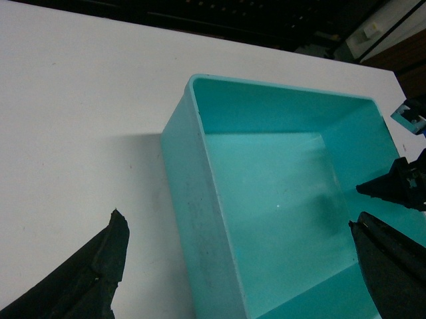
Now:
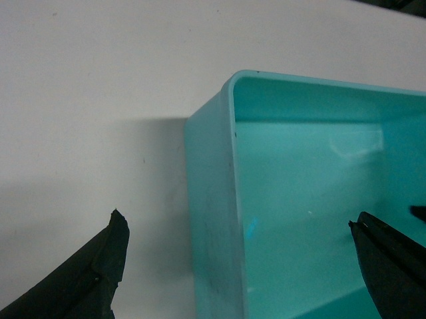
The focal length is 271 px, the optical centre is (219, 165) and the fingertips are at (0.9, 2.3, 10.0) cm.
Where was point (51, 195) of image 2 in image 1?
[54, 196]
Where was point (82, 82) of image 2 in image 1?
[74, 108]
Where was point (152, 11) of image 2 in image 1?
[126, 60]
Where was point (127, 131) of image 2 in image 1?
[114, 145]
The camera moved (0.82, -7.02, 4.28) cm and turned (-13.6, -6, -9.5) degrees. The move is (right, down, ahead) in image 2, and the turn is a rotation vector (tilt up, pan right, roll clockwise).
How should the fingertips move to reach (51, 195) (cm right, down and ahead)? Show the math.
In image 1: (54, 196)
Lens distortion: small
Corrected for the turn = (54, 196) rotated by (13.6, 6, 9.5) degrees = (91, 107)
Disparity in y = 107 - 195 = -88 px
Pixels from centre = 107 - 165 = -58 px
Depth = (focal length * move down - pixels from centre * move ahead) / disparity = (271 * (-7.02) - (-58) * 4.28) / (-88) = (-1902.42 - (-248.24)) / (-88) = -1654.18 / (-88) = 18.8 cm
Right of the camera = (x - centre x) * depth / focal length = (51 - 219) * 18.8 / 271 = -11.7 cm
Down from the camera = (y - centre y) * depth / focal length = (195 - 165) * 18.8 / 271 = 2.1 cm
From the fingertips = (right, down, depth) - fingertips = (-11.7, 2.1, 18.8) - (0.9, 2.3, 10.0) = (-12.6, -0.2, 8.8) cm
Would the fingertips close on that exact spot? no
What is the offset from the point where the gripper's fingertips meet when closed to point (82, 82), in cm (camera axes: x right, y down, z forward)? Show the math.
In image 1: (74, 108)
Lens distortion: small
Corrected for the turn = (74, 108) rotated by (13.6, 6, 9.5) degrees = (114, 18)
Disparity in y = 18 - 82 = -64 px
Pixels from centre = 18 - 165 = -147 px
Depth = (focal length * move down - pixels from centre * move ahead) / disparity = (271 * (-7.02) - (-147) * 4.28) / (-64) = (-1902.42 - (-629.16)) / (-64) = -1273.26 / (-64) = 19.9 cm
Right of the camera ≈ -10.2 cm
Down from the camera ≈ -6.2 cm
From the fingertips = (right, down, depth) - fingertips = (-10.2, -6.2, 19.9) - (0.9, 2.3, 10.0) = (-11.1, -8.5, 9.9) cm
Would the fingertips close on that exact spot? no
